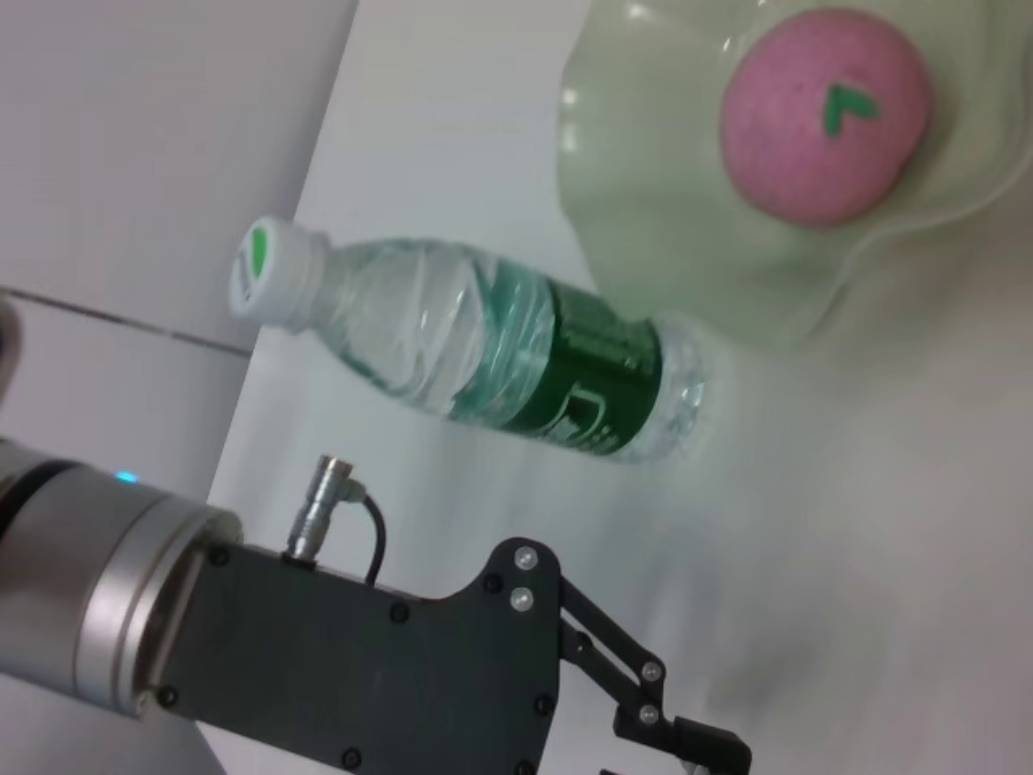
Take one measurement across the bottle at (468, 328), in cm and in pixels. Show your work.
Physical size ~ 5.7 cm
Edges: (440, 415), (493, 256)
Size in the image = sqrt((493 - 440)**2 + (415 - 256)**2) = 168 px
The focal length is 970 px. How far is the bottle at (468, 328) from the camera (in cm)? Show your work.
Distance = focal length * physical size / size in the image = 970 * 5.7 / 168 = 32.9 cm
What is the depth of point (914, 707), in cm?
28.8
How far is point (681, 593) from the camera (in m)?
0.37
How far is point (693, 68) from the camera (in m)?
0.40
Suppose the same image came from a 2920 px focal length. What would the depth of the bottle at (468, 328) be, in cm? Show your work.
Distance = focal length * physical size / size in the image = 2920 * 5.7 / 168 = 99.1 cm
